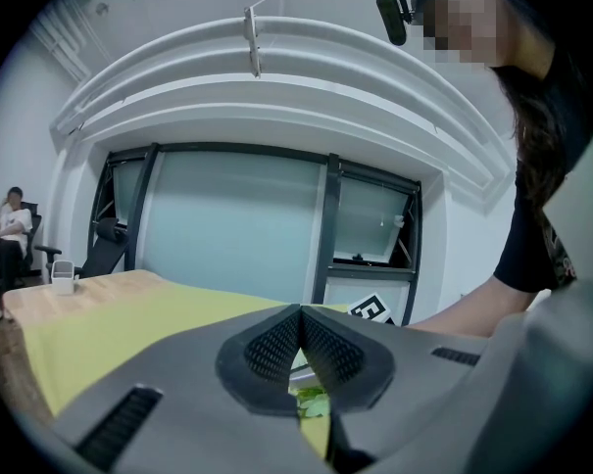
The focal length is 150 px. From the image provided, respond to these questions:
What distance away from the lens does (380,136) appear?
82.2 centimetres

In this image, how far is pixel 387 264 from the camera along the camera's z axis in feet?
4.605

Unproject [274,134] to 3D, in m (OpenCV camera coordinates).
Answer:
(-0.156, -0.726, 0.922)

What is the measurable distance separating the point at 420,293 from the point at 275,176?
5.137 feet

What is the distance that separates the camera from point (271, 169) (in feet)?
3.720

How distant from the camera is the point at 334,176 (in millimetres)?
1053

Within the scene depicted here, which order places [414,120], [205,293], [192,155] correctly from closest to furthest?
[205,293]
[414,120]
[192,155]

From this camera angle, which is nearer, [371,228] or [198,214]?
[198,214]

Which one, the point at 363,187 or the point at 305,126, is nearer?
the point at 305,126

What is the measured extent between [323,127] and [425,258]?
1.289 meters

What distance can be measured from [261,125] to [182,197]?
87.7 centimetres

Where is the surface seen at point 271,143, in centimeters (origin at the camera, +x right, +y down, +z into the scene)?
(-19.4, -73.2, 103.7)

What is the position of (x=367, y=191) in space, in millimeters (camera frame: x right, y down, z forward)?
(649, -422, 1252)

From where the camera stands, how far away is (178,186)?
42.46 inches

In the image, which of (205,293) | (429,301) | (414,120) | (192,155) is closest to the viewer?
(205,293)

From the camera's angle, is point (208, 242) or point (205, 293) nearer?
point (205, 293)

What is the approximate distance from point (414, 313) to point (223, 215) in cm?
181.4

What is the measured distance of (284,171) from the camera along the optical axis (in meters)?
1.140

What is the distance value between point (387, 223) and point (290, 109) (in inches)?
51.45

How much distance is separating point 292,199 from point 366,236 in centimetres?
79.4

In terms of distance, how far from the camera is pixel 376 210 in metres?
1.295

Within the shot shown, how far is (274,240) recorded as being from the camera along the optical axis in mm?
1117

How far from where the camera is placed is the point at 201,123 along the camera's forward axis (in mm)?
798
